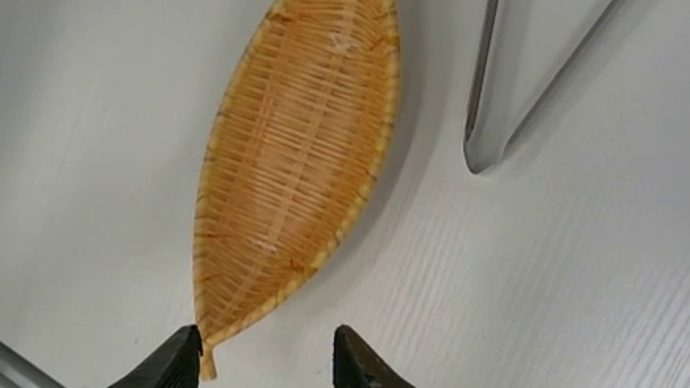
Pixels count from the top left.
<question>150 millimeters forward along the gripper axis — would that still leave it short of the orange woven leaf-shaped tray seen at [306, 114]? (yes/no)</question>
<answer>Yes.</answer>
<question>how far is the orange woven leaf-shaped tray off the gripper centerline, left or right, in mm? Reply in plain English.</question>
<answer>The horizontal offset in the image from the tool tip to the orange woven leaf-shaped tray is 22 millimeters right.</answer>
